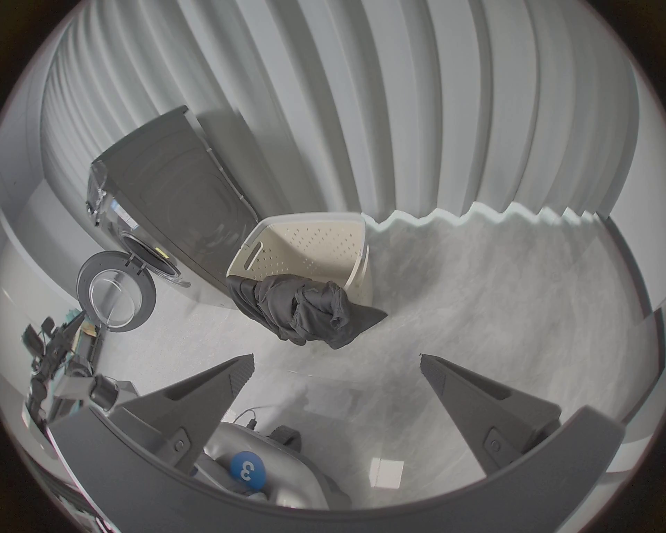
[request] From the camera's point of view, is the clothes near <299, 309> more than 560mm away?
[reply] nope
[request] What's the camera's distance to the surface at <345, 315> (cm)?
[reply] roughly 31.9cm
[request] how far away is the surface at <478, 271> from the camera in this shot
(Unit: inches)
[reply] roughly 24.1in
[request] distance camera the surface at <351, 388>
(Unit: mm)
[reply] roughly 525mm
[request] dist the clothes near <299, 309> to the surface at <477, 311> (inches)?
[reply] roughly 24.3in
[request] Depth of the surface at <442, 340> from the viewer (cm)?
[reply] roughly 52.3cm
